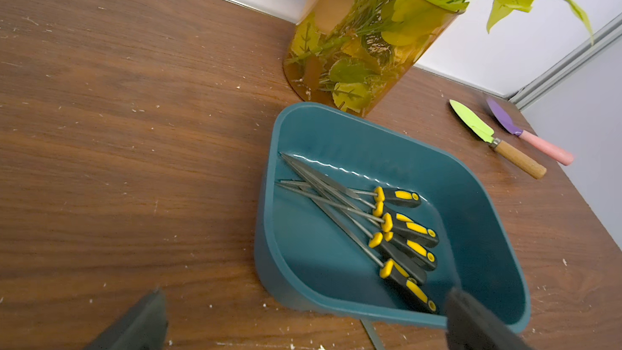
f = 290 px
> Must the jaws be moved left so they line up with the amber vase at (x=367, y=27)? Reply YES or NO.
NO
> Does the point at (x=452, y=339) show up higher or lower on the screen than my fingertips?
lower
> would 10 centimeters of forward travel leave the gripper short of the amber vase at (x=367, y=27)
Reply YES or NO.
YES
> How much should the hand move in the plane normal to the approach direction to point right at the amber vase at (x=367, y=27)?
right by 7.0 centimeters and up by 4.6 centimeters
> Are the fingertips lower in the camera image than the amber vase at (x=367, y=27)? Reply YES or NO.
YES
